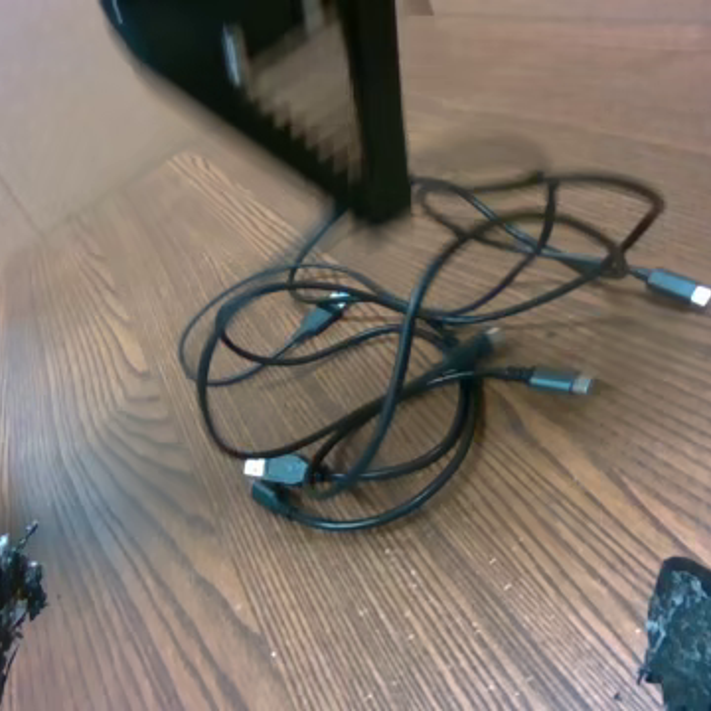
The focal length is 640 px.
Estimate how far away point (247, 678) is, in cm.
26.8
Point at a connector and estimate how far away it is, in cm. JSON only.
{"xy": [670, 285], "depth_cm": 32.9}
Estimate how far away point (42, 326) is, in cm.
62.3
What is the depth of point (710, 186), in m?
0.381
